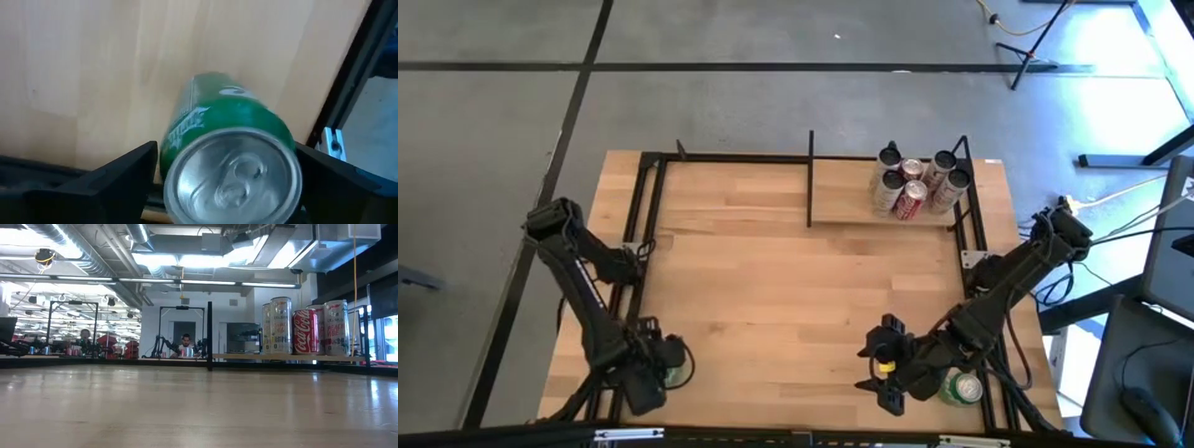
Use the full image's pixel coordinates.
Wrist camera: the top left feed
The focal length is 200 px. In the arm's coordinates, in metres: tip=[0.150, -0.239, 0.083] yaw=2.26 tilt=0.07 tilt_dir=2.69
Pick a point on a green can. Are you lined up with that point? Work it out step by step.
Green can: pixel (214, 127)
Where the gripper would land: (219, 149)
Error right in the picture ≈ -0.007 m
Error up in the picture ≈ 0.026 m
Picture right, in the arm's axes = (cos(yaw), sin(yaw)) = (cos(2.26), sin(2.26)) = (-0.636, 0.772)
Picture up, in the arm's axes = (-sin(yaw), cos(yaw)) = (-0.772, -0.636)
Move = error right × picture right + error up × picture up = -0.007 × (-0.636, 0.772) + 0.026 × (-0.772, -0.636) = (-0.016, -0.022) m
Target = tip + move = (0.150, -0.239) + (-0.016, -0.022) = (0.134, -0.261) m
Length of the move = √((-0.016)² + (-0.022)²) = 0.027 m
Lined up (within 0.02 m)? 0.027 ≥ 0.02, so no
